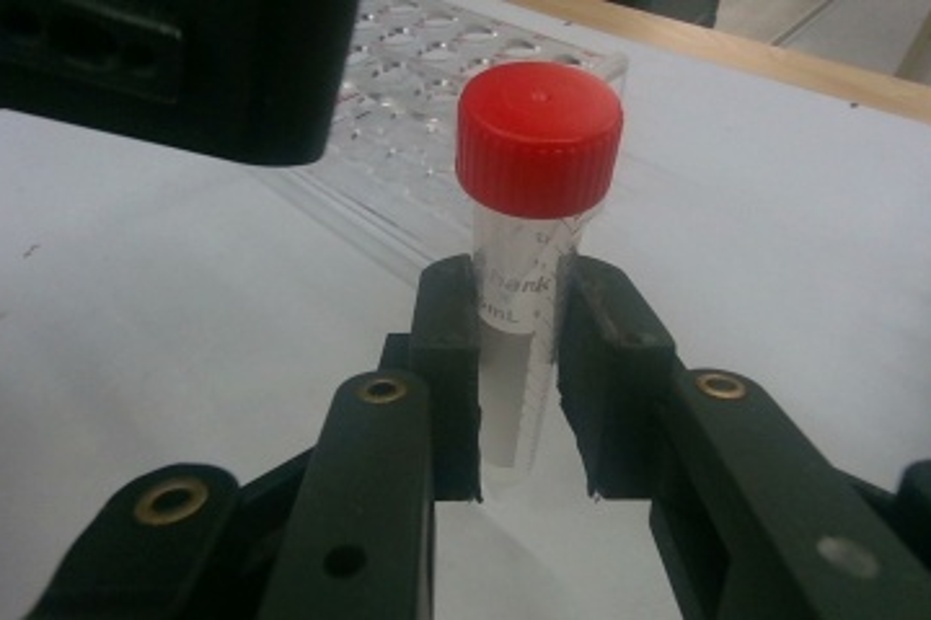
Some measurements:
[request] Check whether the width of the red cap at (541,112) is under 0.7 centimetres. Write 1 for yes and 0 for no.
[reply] 0
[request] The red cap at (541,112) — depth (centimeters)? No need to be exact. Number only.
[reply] 6
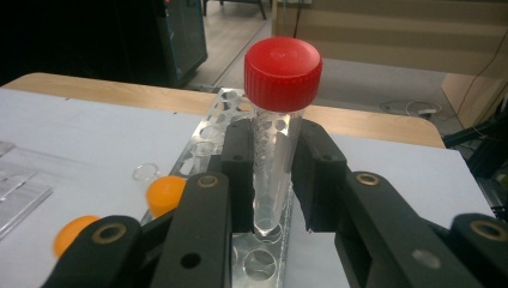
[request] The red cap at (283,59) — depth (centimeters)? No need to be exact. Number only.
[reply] 6
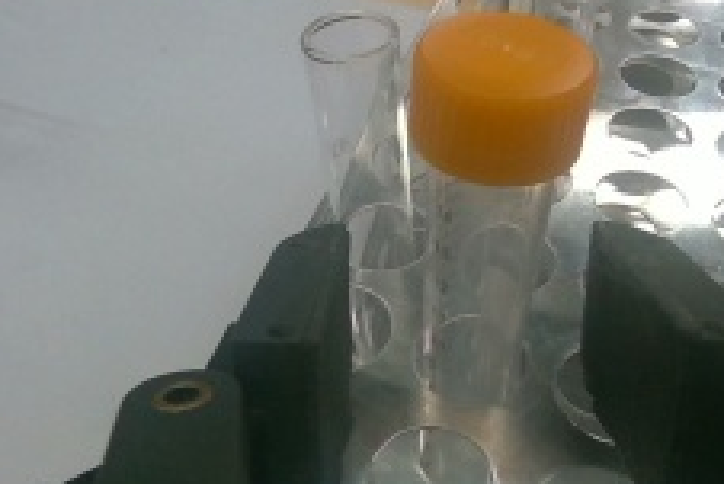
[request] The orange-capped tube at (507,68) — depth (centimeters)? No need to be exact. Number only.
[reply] 8
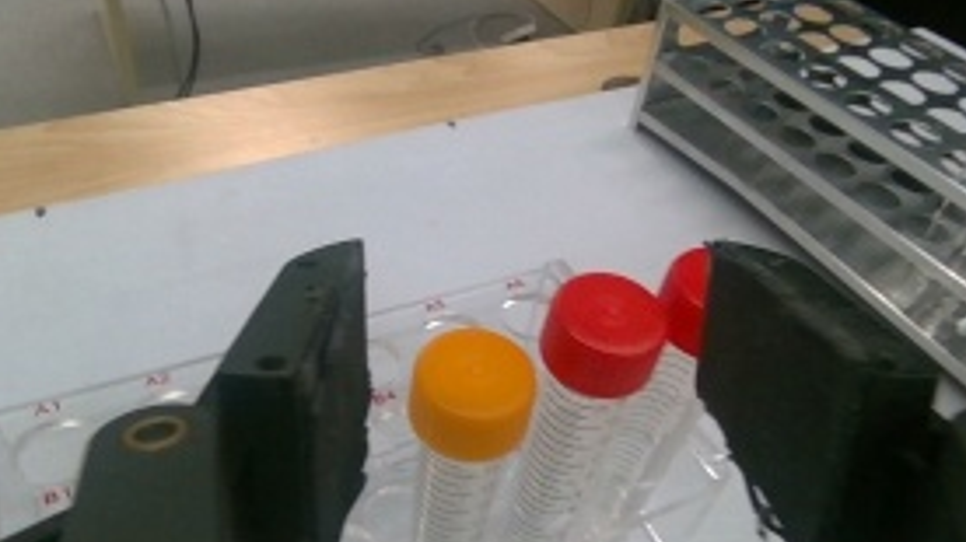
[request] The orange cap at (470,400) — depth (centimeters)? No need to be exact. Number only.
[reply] 12
